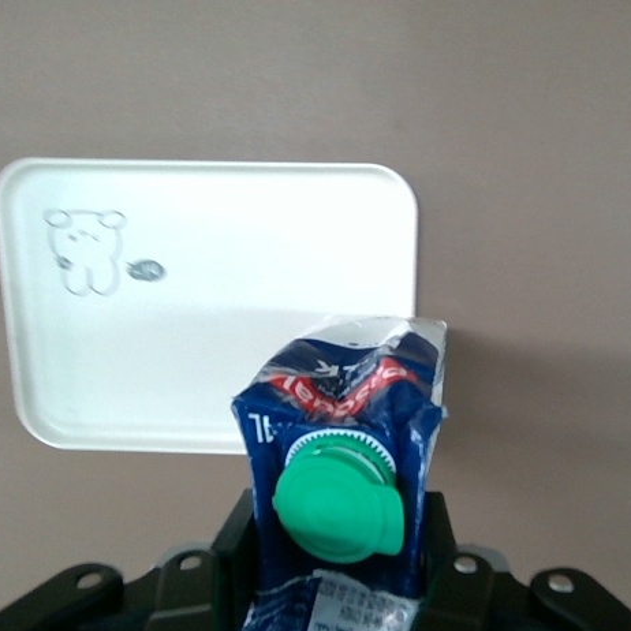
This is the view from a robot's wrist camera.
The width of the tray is 227 mm.
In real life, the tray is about 322 mm long.
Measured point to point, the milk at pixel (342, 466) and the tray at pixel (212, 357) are 317 mm apart.
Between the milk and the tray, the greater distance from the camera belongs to the tray.
